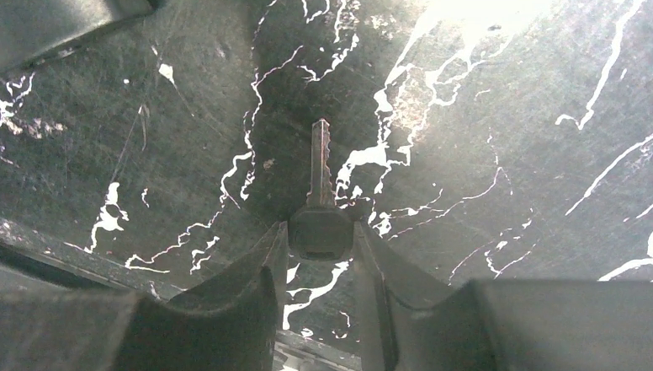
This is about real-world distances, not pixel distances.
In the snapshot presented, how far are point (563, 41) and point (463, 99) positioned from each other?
0.108 feet

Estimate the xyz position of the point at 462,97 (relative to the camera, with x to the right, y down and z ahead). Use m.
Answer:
(0.045, -0.029, 0.120)

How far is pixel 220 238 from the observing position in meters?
0.156

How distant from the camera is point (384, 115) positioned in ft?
0.406

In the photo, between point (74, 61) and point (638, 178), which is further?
point (638, 178)

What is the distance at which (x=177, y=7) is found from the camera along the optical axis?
0.347 feet

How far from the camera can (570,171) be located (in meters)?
0.135

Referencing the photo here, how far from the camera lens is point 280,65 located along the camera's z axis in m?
0.115

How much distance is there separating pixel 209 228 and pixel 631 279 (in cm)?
19.3

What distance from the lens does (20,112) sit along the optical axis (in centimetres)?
12.5

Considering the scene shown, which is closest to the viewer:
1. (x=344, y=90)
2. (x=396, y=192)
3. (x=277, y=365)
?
(x=277, y=365)

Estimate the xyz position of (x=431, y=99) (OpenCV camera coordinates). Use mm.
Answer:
(35, -29, 120)

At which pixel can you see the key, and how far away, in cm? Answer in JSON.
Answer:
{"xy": [321, 188], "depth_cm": 13.8}

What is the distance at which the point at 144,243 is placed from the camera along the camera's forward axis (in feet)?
0.518

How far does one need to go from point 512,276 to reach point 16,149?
8.26 inches

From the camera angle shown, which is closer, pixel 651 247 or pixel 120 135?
pixel 120 135

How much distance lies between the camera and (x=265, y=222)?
0.494 feet

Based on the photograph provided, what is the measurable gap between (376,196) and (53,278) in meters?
0.158
